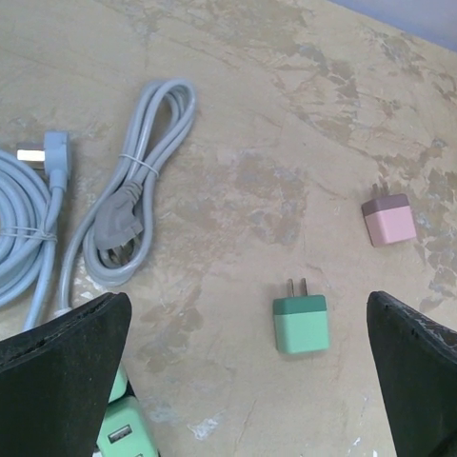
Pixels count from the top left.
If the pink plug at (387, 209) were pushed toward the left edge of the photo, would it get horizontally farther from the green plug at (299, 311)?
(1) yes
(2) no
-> (2) no
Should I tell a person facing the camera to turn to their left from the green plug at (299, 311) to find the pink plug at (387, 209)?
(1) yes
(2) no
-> (1) yes
